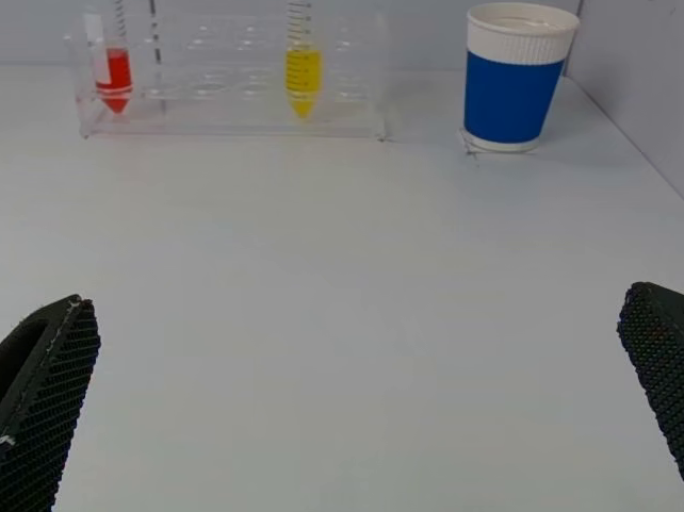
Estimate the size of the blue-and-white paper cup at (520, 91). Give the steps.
True size ≈ 11.0 cm
Edge pixels: (518, 151), (524, 3)
Size in pixels = √((524 - 518)² + (151 - 3)²) = 148 px
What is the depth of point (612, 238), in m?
0.430
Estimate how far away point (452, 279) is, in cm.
39.1
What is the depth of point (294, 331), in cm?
35.2
